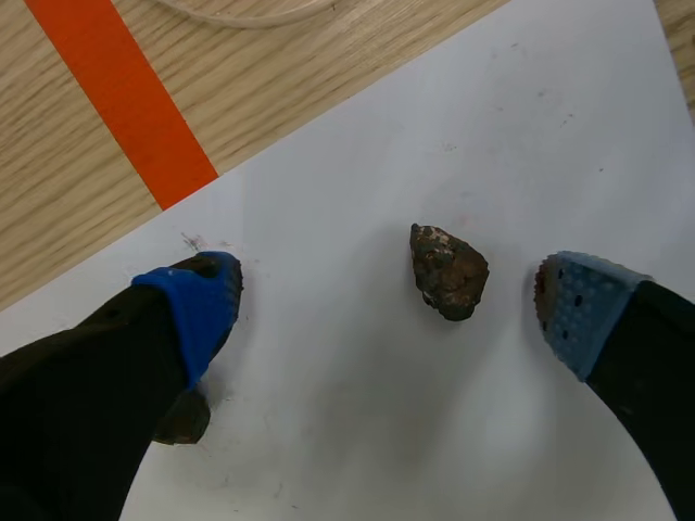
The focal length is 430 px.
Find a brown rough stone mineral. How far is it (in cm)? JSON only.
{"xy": [447, 271], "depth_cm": 10.4}
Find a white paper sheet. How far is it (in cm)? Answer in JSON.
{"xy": [520, 130], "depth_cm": 11.3}
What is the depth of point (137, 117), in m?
0.12
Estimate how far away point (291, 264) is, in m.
0.12
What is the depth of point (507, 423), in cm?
13.7
